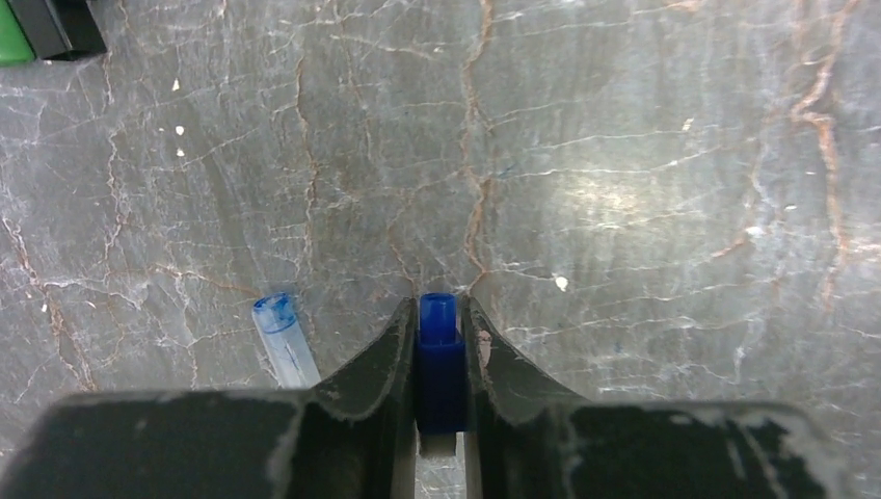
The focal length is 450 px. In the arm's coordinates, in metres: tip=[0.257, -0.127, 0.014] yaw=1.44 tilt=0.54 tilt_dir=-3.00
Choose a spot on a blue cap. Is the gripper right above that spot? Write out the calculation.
Blue cap: pixel (429, 326)
Where the gripper would land: (443, 300)
Gap right in the image: about 0.003 m
Gap up in the image: about 0.014 m (measured parallel to the ground, though from here the point appears below the landing spot)
Image right, in the arm's axes = (cos(yaw), sin(yaw)) = (cos(1.44), sin(1.44)) = (0.130, 0.991)
Image up, in the arm's axes = (-sin(yaw), cos(yaw)) = (-0.991, 0.130)
Move = gap right * image right + gap up * image up = 0.003 * (0.130, 0.991) + 0.014 * (-0.991, 0.130) = (-0.013, 0.005) m
Target = tip + move = (0.257, -0.127) + (-0.013, 0.005) = (0.244, -0.122) m
Length of the move = sqrt((-0.013)^2 + 0.005^2) = 0.014 m
Lined up (within 0.02 m)? 0.014 < 0.02, so yes
